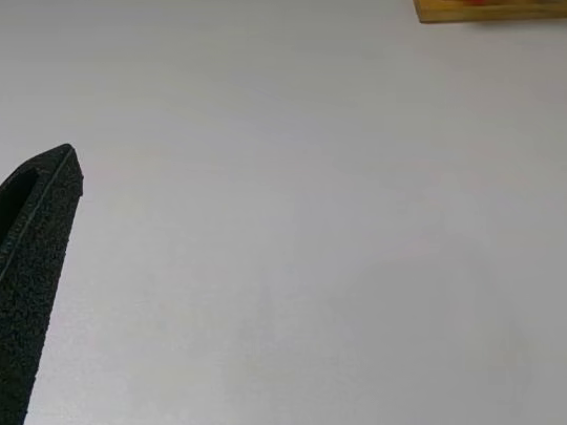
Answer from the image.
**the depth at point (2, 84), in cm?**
Approximately 47.5 cm

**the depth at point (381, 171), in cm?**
Approximately 39.9 cm

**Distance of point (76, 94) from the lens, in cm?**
Approximately 46.3 cm

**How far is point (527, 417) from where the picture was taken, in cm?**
Approximately 29.7 cm

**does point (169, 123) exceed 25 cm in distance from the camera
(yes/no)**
Yes

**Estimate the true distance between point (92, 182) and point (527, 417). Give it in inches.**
Approximately 10.6 in

